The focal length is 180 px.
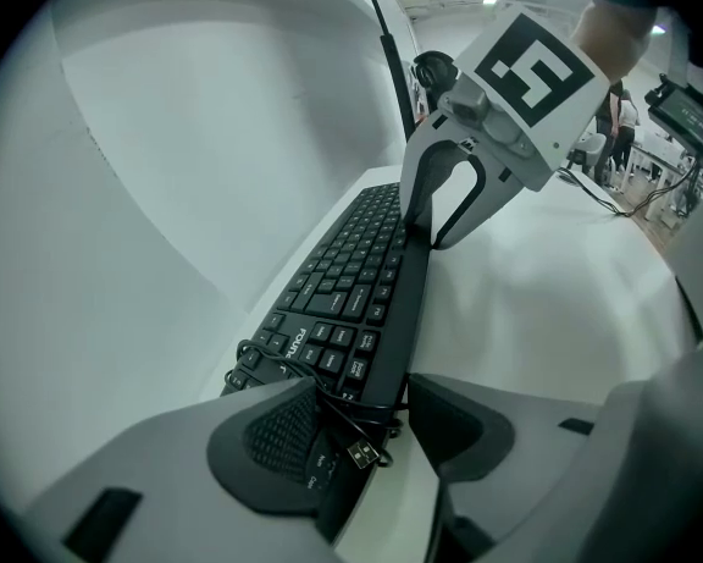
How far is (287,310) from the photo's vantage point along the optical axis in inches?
5.49

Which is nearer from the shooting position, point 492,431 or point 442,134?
point 492,431

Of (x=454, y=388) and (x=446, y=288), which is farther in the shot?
(x=446, y=288)

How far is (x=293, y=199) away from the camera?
517 millimetres

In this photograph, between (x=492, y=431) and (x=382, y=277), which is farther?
(x=382, y=277)

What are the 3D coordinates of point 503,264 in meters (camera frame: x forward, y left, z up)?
(0.172, -0.172, 0.021)

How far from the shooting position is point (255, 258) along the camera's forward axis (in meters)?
0.439

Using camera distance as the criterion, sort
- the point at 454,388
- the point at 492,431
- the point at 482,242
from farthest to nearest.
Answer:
the point at 482,242 → the point at 454,388 → the point at 492,431

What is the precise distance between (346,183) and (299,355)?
74.2cm

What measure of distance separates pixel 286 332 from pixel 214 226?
1.185 ft

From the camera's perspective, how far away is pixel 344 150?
2.196 feet

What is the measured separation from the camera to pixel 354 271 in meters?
0.140

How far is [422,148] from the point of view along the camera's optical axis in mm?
144

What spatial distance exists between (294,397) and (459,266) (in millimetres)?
200

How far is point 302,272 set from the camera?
158 mm

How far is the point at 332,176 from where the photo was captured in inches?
25.15

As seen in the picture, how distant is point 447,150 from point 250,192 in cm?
43.5

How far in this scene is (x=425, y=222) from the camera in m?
0.184

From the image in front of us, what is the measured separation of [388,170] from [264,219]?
0.347 metres

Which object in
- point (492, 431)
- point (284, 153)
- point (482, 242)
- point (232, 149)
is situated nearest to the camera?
point (492, 431)

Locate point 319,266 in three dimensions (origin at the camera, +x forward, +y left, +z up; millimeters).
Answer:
(156, 28, 13)

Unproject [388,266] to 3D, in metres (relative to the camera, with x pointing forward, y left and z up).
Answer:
(0.135, -0.028, 0.011)

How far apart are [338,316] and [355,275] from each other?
1.39 inches
